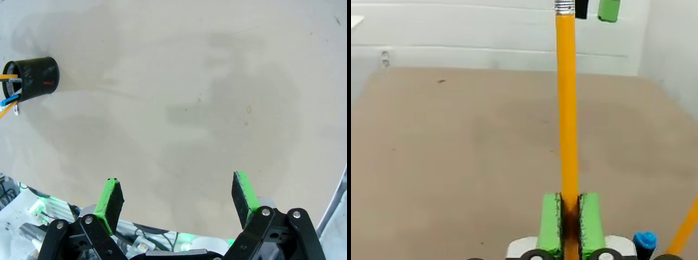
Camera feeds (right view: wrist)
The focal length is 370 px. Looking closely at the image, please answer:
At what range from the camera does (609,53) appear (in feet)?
5.608

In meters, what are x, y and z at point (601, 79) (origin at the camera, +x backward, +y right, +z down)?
(-0.759, 0.159, -0.106)

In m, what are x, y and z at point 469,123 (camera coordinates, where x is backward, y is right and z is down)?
(-0.544, -0.081, -0.009)

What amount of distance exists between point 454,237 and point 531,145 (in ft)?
0.641

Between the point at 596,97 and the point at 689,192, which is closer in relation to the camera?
the point at 689,192

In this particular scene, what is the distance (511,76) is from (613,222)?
1.323 feet

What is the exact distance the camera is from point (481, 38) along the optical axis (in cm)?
166.8

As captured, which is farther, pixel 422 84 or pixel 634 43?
pixel 634 43

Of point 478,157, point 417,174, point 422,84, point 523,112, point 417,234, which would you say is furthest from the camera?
point 422,84

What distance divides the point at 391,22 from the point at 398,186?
137.6 cm

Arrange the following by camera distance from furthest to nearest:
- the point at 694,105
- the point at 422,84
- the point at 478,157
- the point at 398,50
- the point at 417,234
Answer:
the point at 694,105 > the point at 398,50 > the point at 422,84 > the point at 478,157 > the point at 417,234

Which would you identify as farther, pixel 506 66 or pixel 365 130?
pixel 506 66

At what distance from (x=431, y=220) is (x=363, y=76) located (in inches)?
60.18

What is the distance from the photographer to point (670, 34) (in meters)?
1.687

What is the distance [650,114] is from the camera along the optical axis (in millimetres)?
629

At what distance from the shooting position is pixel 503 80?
0.696 meters

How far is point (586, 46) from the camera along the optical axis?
1.691 m

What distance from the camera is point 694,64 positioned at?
1787 mm

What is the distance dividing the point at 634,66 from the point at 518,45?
1.881ft

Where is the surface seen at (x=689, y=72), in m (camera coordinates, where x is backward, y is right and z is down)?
(-1.804, 0.856, -0.297)

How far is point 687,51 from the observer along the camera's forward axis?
1.745 meters

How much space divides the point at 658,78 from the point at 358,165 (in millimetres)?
1643

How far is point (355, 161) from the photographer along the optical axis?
432mm
